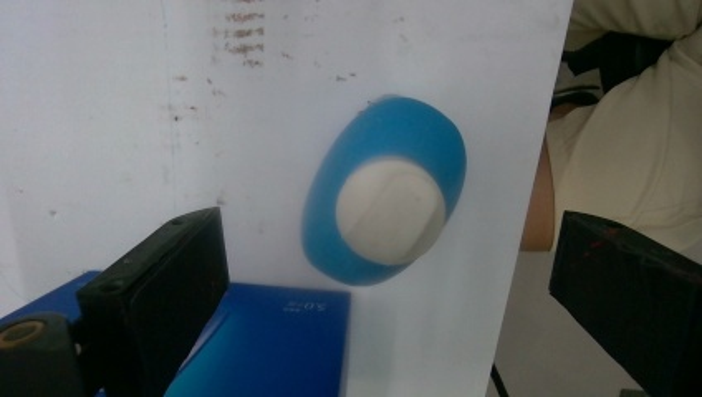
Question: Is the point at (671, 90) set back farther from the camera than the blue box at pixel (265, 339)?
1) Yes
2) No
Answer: 1

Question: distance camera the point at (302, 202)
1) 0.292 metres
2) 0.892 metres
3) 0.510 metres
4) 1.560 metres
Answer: 1

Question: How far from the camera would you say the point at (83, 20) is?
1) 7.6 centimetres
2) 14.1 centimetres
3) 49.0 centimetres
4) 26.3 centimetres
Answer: 4

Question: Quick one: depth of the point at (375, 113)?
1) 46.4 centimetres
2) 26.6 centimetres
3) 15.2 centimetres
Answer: 2

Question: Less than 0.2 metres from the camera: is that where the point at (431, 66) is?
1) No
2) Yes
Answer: 1

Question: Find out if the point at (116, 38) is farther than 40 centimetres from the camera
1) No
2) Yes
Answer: 1

